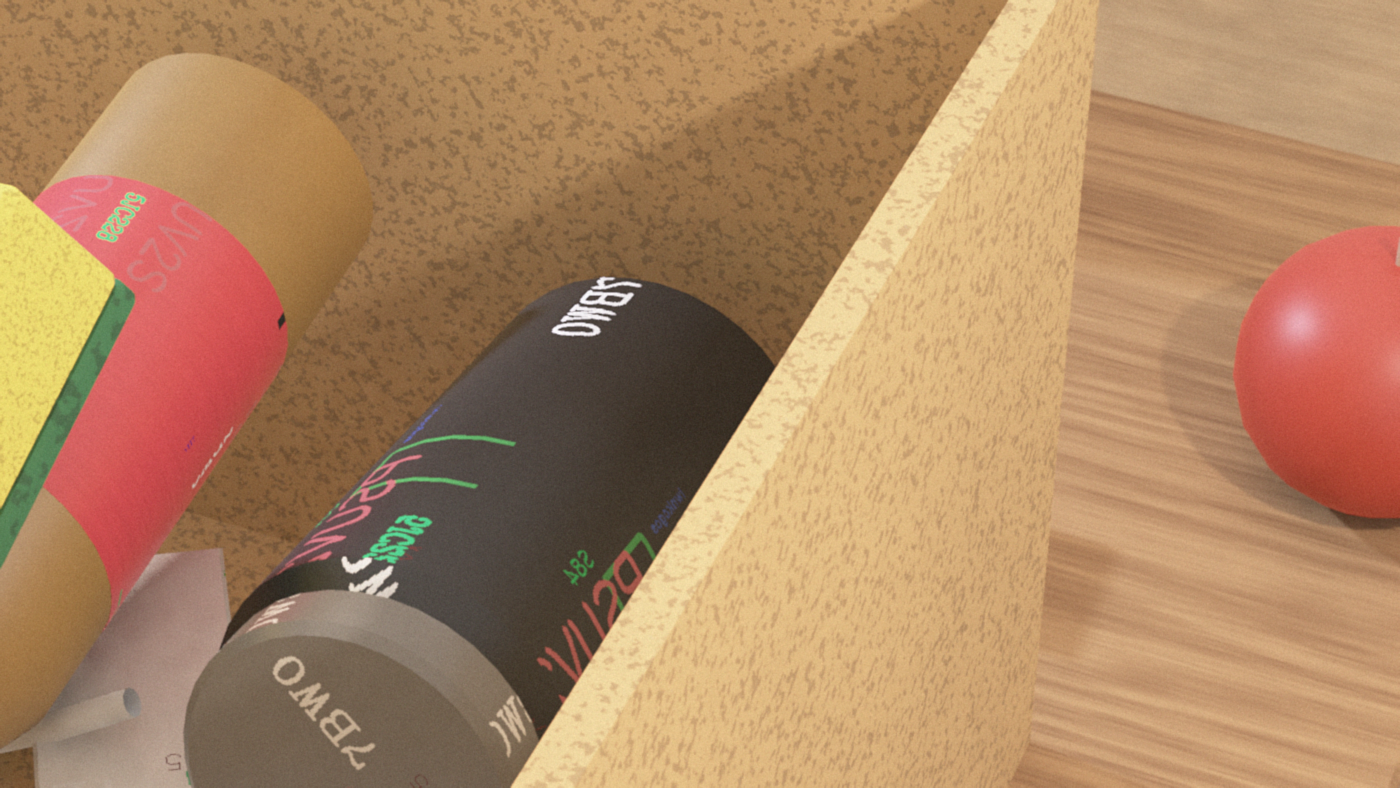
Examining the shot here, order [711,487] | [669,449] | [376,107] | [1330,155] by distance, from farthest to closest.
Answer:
[1330,155]
[376,107]
[669,449]
[711,487]

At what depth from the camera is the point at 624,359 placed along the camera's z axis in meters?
0.785

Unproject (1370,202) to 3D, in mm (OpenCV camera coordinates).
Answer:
(179, -51, 1067)

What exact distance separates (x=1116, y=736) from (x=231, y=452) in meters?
0.217

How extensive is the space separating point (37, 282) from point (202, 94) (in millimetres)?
118

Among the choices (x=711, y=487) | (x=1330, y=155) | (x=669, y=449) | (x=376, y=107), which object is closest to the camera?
(x=711, y=487)

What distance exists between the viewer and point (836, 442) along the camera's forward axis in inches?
26.68

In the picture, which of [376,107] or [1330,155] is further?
[1330,155]

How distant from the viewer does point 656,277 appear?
0.856 metres

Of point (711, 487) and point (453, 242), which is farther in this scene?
point (453, 242)

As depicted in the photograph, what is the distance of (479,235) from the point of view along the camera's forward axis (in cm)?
86.9

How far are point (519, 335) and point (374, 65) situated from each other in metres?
0.084

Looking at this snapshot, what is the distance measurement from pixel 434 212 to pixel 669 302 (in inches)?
3.33

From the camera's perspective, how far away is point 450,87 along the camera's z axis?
0.847 meters

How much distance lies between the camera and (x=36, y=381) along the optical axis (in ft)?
2.312

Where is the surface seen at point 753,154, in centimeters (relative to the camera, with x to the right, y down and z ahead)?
(1.1, -4.9, 82.5)

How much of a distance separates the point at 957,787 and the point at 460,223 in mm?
162

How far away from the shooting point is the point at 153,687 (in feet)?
2.542

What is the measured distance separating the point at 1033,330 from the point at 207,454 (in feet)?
0.544

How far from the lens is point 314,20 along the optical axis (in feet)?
2.790

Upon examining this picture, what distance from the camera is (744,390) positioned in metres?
0.798

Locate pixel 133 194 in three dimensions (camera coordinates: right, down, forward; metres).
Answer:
(-0.112, -0.039, 0.788)

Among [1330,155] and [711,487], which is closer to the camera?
[711,487]
